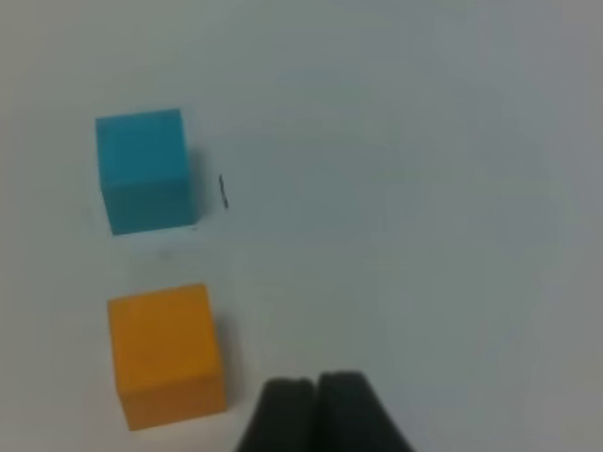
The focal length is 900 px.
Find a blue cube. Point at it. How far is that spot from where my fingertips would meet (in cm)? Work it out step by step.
Where the fingertips would meet: at (306, 428), depth ~ 12.0 cm
Blue cube: at (143, 153), depth ~ 40.9 cm
Ahead = object depth - fingertip depth = 40.9 - 12.0 = 28.9 cm
Right of the fingertips ~ -6.3 cm
Down from the fingertips ~ -5.0 cm
Distance = sqrt(ahead**2 + right**2 + down**2) = sqrt(28.9**2 + (-6.3)**2 + (-5.0)**2) = 30.0 cm
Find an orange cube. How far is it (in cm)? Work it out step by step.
Pixel: (170, 377)
Edge pixels: (154, 293), (177, 420)
Span in pixels = sqrt((177 - 154)**2 + (420 - 293)**2) = 129 px
Physical span ~ 5.3 cm
Distance = focal length * physical span / span in pixels = 900 * 5.3 / 129 = 37.0 cm
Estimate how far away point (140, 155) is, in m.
0.408
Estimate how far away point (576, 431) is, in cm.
37.2
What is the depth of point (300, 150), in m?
0.462
